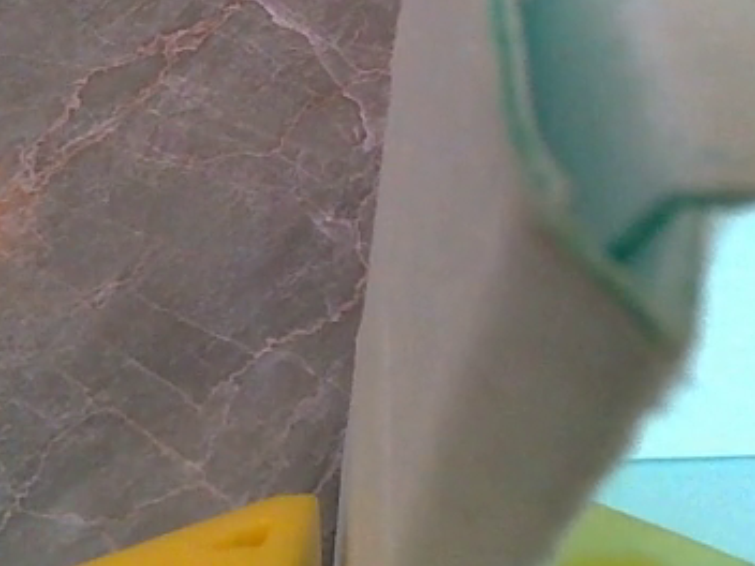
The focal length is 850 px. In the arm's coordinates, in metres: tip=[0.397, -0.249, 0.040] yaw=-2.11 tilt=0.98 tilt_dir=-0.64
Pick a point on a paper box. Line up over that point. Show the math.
Paper box: pixel (734, 41)
Spot straight below the gripper: (359, 544)
Error right in the image ≈ 0.011 m
Error up in the image ≈ 0.015 m
Image right, in the arm's axes = (cos(yaw), sin(yaw)) = (cos(-2.11), sin(-2.11)) = (-0.513, -0.858)
Image up, in the arm's axes = (-sin(yaw), cos(yaw)) = (0.858, -0.513)
Move = error right · image right + error up · image up = 0.011 · (-0.513, -0.858) + 0.015 · (0.858, -0.513) = (0.007, -0.017) m
New position = tip + move = (0.397, -0.249) + (0.007, -0.017) = (0.404, -0.266) m
Distance to move = √(0.007² + (-0.017)²) = 0.018 m
Lined up before the move (within 0.02 m)? 0.018 < 0.02, so yes
